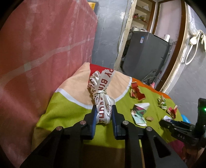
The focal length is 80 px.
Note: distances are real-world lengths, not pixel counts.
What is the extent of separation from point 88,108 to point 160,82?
1.103 meters

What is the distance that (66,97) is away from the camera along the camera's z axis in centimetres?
11.4

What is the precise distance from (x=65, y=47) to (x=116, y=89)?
0.517ft

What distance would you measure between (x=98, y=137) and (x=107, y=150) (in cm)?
2.5

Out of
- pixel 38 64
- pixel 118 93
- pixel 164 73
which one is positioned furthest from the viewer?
pixel 164 73

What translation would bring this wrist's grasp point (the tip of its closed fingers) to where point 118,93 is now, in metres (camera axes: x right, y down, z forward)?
(0.040, -0.019, 0.073)

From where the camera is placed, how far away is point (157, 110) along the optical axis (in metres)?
0.211

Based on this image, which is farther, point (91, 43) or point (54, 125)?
point (91, 43)

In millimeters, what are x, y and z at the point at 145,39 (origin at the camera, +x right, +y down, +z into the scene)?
(544, -610, 779)

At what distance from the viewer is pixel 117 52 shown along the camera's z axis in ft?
1.888

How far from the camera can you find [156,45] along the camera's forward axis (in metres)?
0.806

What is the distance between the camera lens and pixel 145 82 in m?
1.075

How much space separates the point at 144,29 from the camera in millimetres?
1308

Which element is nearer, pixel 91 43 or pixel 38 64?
pixel 38 64

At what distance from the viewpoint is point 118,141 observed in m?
0.100

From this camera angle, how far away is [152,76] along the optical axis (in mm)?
1043

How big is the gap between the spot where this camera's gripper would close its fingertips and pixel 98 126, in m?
0.034

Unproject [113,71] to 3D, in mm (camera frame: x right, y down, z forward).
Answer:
(16, -24, 123)

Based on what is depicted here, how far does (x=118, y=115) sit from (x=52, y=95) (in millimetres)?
110

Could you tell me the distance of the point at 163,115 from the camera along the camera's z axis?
0.655 feet

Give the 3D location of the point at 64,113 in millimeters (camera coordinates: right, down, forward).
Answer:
(-53, 35, 93)

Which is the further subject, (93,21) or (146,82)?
(146,82)

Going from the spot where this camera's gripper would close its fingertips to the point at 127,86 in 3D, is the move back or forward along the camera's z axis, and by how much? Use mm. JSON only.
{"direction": "forward", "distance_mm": 120}

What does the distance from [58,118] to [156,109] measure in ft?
0.872

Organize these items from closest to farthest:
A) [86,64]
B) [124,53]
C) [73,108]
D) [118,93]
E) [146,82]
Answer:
[73,108] → [118,93] → [86,64] → [146,82] → [124,53]

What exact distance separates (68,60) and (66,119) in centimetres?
12.4

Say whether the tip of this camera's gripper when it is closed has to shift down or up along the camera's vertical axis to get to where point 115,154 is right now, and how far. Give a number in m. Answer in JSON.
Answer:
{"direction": "down", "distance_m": 0.061}
